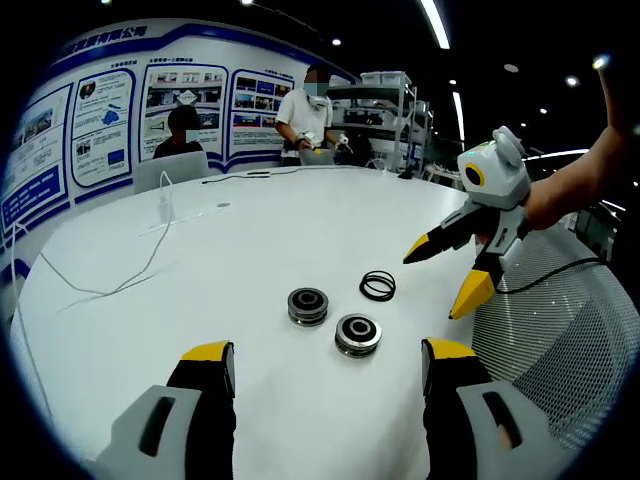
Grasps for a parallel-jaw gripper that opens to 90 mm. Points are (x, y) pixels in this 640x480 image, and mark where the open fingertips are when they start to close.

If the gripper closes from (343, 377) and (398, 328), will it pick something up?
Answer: No

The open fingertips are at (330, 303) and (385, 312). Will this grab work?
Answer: No

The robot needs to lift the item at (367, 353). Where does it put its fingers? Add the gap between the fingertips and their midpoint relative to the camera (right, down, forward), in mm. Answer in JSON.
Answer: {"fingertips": [[324, 329], [388, 346]], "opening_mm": 64, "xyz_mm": [30, 89, 184]}

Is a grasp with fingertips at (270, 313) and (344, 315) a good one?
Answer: Yes

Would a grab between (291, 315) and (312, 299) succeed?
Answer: No

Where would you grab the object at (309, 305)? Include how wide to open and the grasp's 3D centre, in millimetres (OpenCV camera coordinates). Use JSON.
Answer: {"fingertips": [[278, 308], [336, 310]], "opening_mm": 62, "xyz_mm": [-18, 69, 216]}

